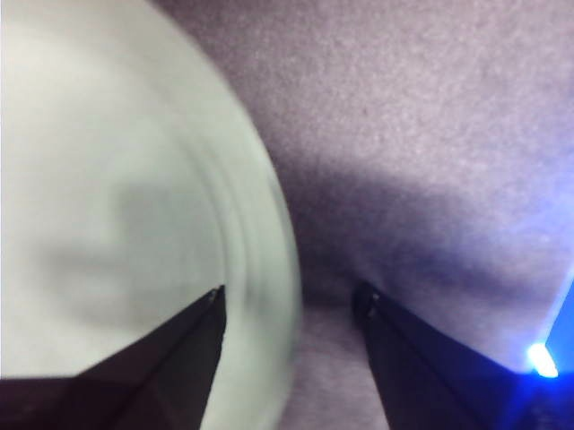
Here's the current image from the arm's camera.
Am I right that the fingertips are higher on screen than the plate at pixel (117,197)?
no

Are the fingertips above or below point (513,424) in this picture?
above

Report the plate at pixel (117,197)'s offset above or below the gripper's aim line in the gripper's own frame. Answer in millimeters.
up by 29 millimeters

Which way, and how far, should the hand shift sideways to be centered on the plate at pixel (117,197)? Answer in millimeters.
left by 60 millimeters

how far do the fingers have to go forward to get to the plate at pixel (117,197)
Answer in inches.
approximately 0.7 inches

